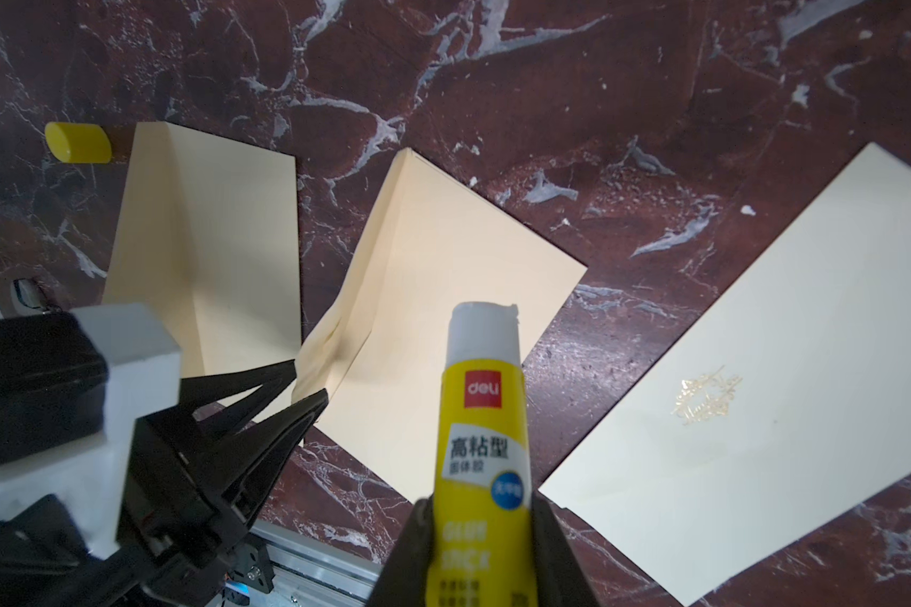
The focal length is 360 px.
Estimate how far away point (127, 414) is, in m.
0.122
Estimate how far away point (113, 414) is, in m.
0.118
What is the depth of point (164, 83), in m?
0.236
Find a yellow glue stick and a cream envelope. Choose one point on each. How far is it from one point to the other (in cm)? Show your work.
Yellow glue stick: pixel (482, 580), depth ≈ 7.2 cm
Cream envelope: pixel (845, 348), depth ≈ 15.5 cm
Difference in the image plane ≈ 16.2 cm
Depth difference = 15.5 − 7.2 = 8.3 cm
Distance = √(difference in the image plane² + depth difference²) = √(16.2² + 8.3²) = 18.2 cm
